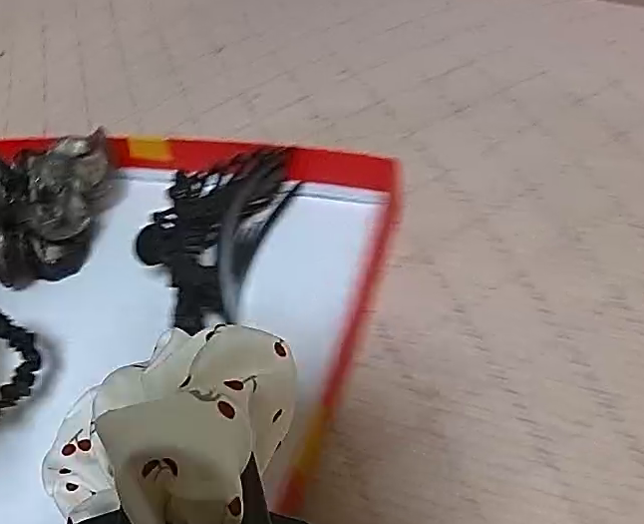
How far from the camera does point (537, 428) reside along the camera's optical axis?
8.41 inches

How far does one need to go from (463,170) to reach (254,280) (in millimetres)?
120

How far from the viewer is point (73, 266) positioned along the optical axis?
0.29 meters

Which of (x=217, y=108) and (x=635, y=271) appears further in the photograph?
(x=217, y=108)

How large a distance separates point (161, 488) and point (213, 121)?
11.85 inches

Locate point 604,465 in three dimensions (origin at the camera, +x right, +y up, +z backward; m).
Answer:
(0.106, -0.070, -0.199)

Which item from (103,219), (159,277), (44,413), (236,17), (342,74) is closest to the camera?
(44,413)

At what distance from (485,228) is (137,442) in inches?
8.50

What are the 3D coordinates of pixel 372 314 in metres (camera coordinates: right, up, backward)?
(0.021, -0.022, -0.257)

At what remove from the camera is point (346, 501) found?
20.7cm

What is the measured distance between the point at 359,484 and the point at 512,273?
0.11 meters

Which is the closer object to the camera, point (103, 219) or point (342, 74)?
point (103, 219)

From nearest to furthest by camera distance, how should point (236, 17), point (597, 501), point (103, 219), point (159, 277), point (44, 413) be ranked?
point (597, 501) → point (44, 413) → point (159, 277) → point (103, 219) → point (236, 17)

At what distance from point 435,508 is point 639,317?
0.386 feet

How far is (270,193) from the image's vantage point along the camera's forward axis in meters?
0.29

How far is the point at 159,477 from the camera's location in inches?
3.78

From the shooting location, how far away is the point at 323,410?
0.22 meters

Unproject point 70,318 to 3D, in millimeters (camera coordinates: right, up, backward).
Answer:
(-117, -26, -270)

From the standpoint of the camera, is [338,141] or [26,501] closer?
[26,501]

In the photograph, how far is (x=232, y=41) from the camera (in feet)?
1.42

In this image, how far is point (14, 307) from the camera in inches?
11.05

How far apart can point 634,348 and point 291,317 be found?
5.72 inches

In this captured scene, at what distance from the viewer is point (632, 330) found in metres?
0.23
